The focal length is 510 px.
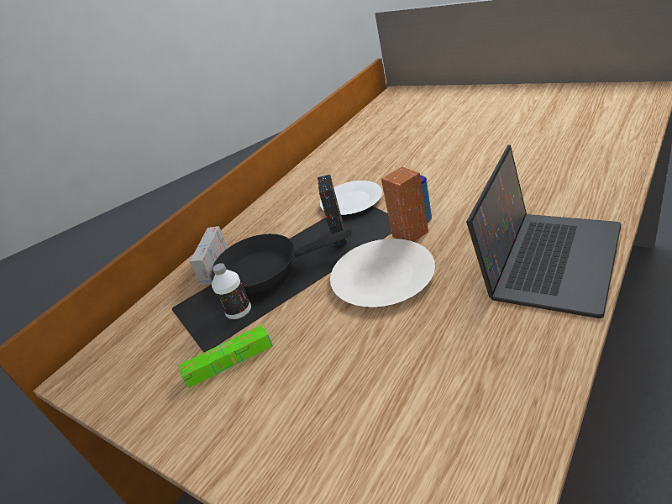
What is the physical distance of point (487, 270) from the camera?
3.655 ft

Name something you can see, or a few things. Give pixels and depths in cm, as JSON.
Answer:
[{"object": "box", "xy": [331, 207], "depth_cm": 137.4}, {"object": "pan", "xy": [267, 258], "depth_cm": 147.6}, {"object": "laptop", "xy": [540, 250], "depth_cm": 122.2}]

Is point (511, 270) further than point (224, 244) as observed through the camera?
No

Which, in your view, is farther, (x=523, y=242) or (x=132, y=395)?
(x=523, y=242)

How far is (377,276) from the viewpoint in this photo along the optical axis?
51.10 inches

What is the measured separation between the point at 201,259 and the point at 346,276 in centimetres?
40.8

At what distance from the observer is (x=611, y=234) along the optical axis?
1.212m

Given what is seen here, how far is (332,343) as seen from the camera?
1151 mm

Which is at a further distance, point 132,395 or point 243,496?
point 132,395

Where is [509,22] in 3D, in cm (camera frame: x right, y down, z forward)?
(67.2, -89.0, 196.7)

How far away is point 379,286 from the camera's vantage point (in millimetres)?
1265

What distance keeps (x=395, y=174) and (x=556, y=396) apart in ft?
2.179

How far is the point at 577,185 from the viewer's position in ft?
4.678

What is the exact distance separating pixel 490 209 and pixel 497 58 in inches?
47.74

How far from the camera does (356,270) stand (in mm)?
1340

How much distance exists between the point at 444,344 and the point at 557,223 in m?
0.482

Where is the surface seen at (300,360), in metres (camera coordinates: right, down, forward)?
(-0.080, 0.243, 1.132)

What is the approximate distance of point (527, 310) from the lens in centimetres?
109.8
